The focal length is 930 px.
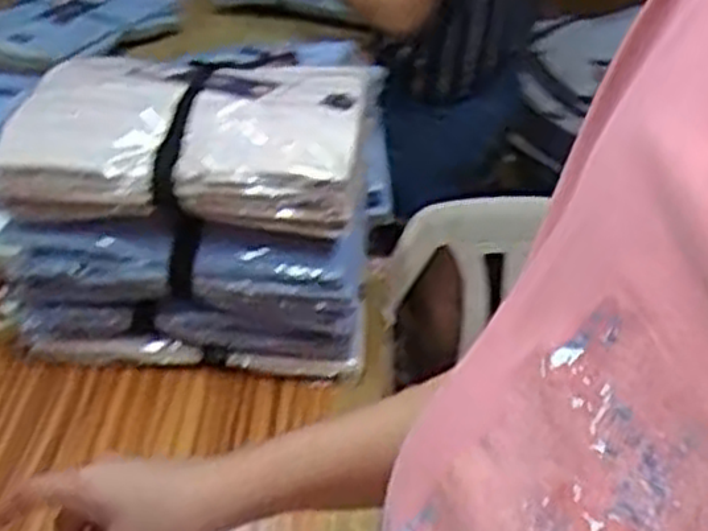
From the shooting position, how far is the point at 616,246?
0.837ft

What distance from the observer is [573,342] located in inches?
10.12

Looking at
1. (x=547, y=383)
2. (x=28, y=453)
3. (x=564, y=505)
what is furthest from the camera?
(x=28, y=453)

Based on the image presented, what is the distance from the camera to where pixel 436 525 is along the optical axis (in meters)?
0.28

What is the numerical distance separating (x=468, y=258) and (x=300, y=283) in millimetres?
561

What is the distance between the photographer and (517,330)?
298 millimetres

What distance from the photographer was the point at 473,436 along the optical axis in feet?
0.94

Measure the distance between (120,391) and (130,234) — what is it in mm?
126

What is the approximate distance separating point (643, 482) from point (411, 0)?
1.19 meters

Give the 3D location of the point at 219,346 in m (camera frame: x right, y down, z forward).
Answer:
(-0.105, 0.064, 0.727)

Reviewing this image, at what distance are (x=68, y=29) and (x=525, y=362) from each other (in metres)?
1.18

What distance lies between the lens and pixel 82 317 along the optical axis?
0.71 meters

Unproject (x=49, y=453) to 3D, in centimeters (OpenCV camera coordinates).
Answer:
(-21.2, 13.1, 64.5)

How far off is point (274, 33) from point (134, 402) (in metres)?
0.76

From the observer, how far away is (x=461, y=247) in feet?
3.97

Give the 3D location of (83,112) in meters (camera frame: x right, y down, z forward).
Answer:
(-0.193, -0.109, 0.662)

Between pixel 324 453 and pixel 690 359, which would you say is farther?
pixel 324 453

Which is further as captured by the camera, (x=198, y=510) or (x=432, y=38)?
(x=432, y=38)

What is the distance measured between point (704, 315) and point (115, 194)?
20.34 inches

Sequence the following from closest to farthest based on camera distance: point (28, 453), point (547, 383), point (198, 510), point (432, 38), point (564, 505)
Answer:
point (564, 505) → point (547, 383) → point (198, 510) → point (28, 453) → point (432, 38)

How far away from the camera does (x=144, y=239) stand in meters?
0.67

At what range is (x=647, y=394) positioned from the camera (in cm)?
22.0

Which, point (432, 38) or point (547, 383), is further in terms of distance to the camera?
point (432, 38)
